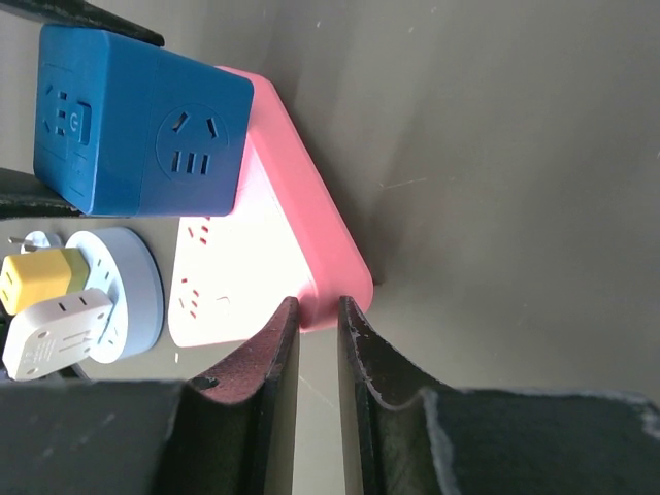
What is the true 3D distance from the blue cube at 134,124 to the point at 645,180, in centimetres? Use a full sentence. distance from the blue cube at 134,124 to the point at 645,180 is roughly 16.7 centimetres
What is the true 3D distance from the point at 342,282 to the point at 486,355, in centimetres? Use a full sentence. distance from the point at 342,282 to the point at 486,355 is roughly 6.4 centimetres
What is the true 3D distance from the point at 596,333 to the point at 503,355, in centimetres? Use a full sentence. distance from the point at 596,333 to the point at 503,355 is roughly 3.3 centimetres
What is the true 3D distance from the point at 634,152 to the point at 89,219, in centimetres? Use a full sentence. distance from the point at 634,152 to the point at 89,219 is roughly 37.9 centimetres
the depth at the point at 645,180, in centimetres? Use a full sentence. The camera is separated from the point at 645,180 by 12.3 centimetres.
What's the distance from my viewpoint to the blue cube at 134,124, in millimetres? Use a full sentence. Along the camera's viewing axis, the blue cube at 134,124 is 138 millimetres out.
